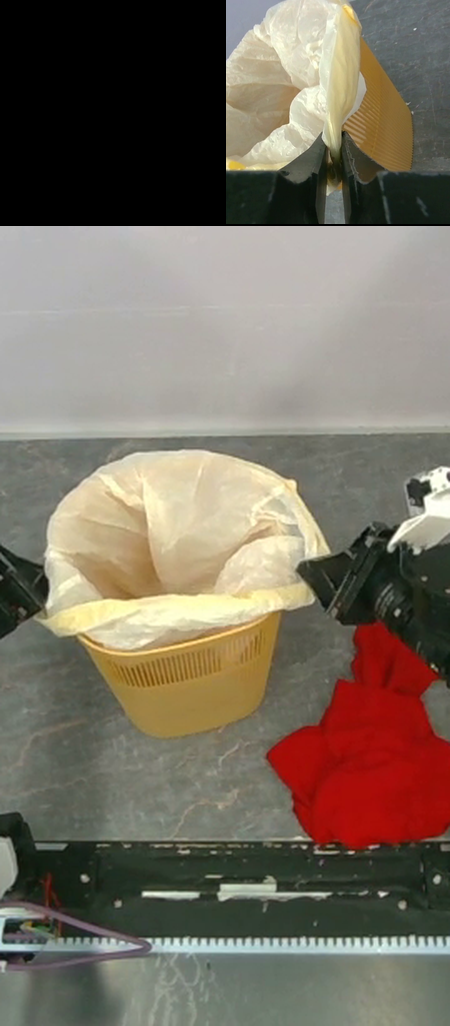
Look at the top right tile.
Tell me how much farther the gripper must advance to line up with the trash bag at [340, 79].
1.6 centimetres
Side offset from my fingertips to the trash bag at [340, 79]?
0.4 centimetres right
